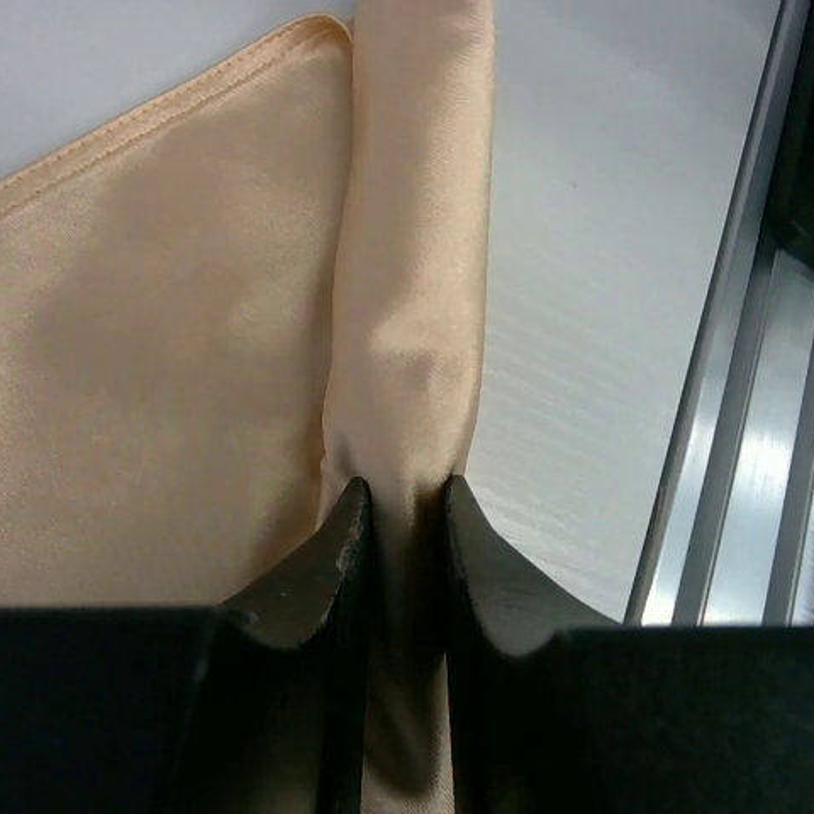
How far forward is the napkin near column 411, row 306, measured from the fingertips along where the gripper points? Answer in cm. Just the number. 3.5
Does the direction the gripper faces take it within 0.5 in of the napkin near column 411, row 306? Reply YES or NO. NO
